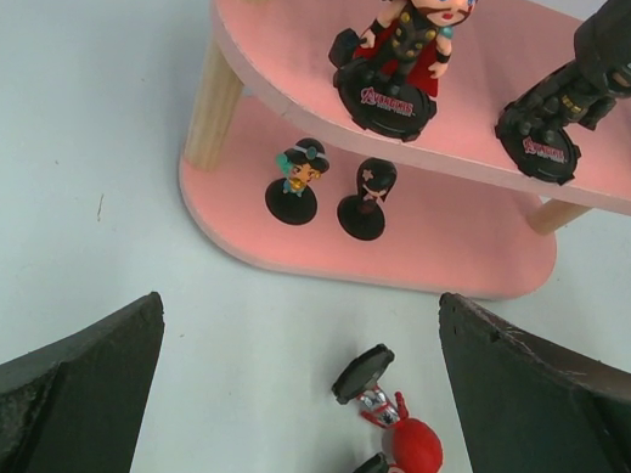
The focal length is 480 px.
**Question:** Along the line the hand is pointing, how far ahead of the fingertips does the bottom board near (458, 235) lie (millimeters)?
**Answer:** Estimated 224 mm.

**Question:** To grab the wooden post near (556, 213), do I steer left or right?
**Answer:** From what I can see, right.

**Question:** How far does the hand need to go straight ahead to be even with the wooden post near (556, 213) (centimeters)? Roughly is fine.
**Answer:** 25 cm more.

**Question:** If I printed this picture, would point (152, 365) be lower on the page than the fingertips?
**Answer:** Yes.

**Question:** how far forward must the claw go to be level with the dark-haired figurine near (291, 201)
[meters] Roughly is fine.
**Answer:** Close to 0.21 m.

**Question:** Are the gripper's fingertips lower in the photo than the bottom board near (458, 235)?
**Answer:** Yes.

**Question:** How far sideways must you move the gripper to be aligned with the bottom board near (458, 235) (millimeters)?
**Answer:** 153 mm to the right, roughly.

